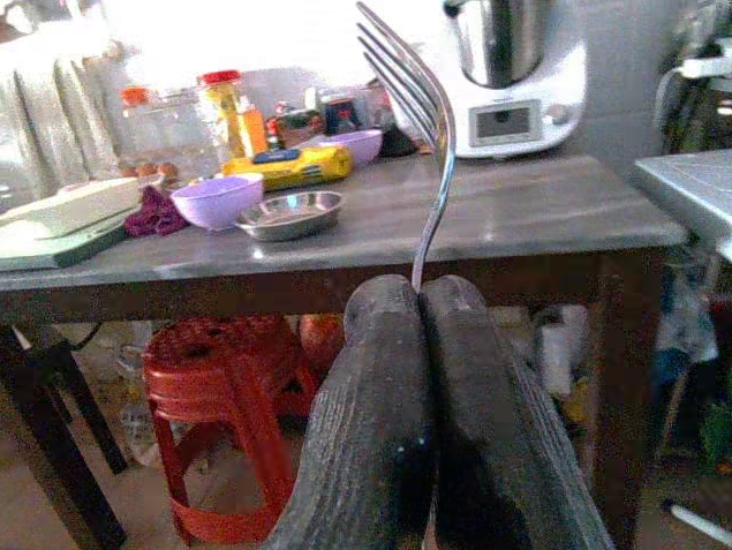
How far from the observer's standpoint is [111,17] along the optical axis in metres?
1.17

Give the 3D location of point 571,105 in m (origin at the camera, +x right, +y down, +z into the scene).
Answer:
(0.348, -0.288, 0.790)

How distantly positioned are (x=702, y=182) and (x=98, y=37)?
1.35 meters

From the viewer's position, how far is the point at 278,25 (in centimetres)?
109.4

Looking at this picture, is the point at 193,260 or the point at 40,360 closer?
the point at 193,260

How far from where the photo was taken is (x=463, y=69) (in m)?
0.88

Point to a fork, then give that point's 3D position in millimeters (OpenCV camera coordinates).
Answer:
(446, 122), at (18, -35, 107)

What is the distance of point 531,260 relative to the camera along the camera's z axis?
0.50 meters

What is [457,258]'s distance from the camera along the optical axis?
0.52 meters

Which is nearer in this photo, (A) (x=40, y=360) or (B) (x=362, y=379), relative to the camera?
(B) (x=362, y=379)

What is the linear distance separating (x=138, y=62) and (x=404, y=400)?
1.41 m

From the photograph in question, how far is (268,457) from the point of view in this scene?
91.4cm

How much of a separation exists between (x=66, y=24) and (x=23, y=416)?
37.91 inches

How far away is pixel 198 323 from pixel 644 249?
2.754 feet

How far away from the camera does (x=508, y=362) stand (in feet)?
0.23

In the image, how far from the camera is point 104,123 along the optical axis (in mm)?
1259

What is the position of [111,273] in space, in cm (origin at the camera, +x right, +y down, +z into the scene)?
(-34.5, -0.2, 63.2)

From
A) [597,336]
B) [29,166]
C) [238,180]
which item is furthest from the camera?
[29,166]
